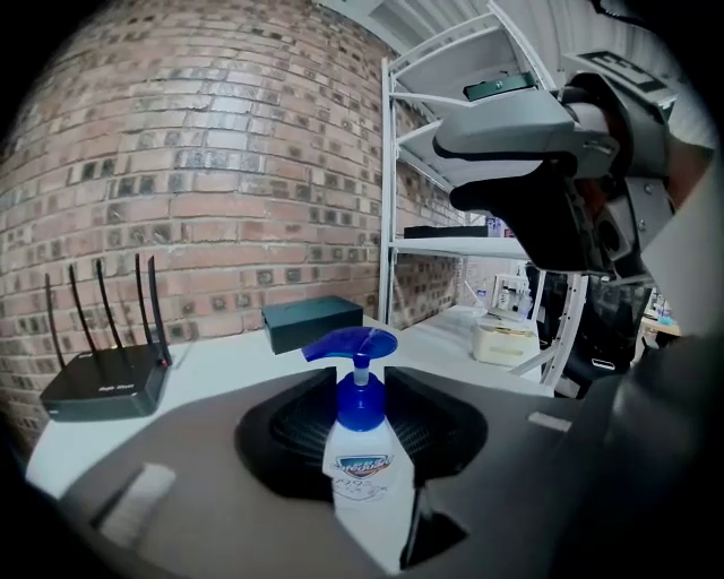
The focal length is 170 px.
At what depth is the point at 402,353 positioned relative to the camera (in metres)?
0.35

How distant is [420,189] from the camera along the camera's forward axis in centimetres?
77.7

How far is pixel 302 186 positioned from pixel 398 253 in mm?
471

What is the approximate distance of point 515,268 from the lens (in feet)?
9.54

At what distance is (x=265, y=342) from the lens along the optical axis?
365mm

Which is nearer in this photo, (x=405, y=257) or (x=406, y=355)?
(x=406, y=355)

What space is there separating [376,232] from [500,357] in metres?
0.62

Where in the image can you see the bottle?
(363, 464)

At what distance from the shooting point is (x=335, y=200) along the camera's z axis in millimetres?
507

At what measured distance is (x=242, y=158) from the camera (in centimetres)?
31.7

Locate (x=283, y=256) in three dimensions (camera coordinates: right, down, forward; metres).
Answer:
(-0.208, -0.078, 0.435)

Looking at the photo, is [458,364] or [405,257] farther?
[405,257]

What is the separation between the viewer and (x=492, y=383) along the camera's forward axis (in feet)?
0.75

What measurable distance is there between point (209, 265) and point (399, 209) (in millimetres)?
708

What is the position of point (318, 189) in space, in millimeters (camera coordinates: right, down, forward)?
(-125, -286, 464)

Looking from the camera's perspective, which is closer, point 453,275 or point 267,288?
point 267,288

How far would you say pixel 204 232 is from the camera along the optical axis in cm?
30.0

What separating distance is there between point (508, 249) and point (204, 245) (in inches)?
28.16
